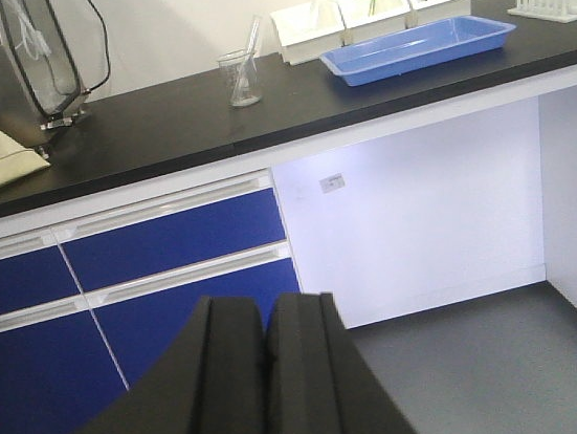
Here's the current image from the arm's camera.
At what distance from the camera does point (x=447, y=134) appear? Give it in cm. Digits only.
127.4
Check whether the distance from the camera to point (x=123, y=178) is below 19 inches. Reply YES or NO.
NO
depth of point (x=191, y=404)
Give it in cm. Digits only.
7.6
